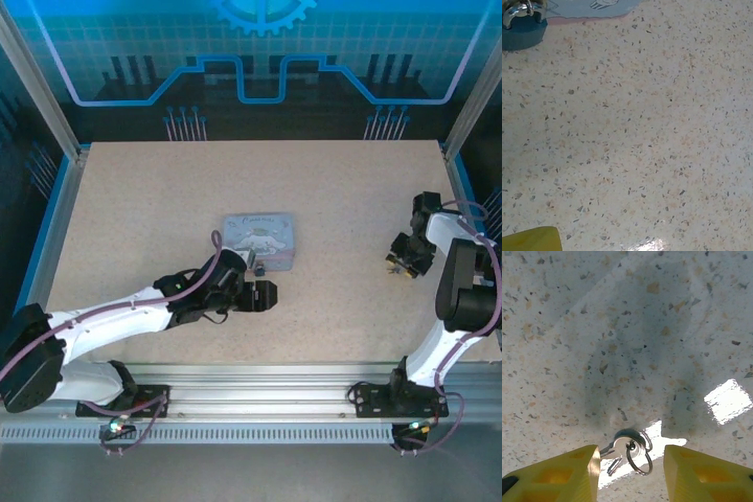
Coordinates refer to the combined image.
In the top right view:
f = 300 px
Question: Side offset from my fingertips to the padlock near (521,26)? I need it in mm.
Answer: left by 77 mm

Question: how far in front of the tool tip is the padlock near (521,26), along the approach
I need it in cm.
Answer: 9.2 cm

